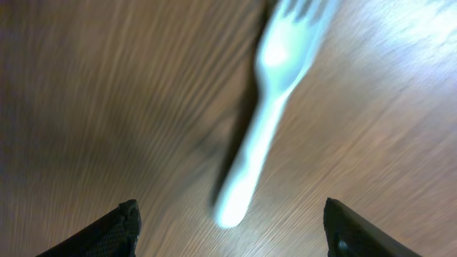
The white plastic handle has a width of 17 mm.
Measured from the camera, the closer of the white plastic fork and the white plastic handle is the white plastic fork.
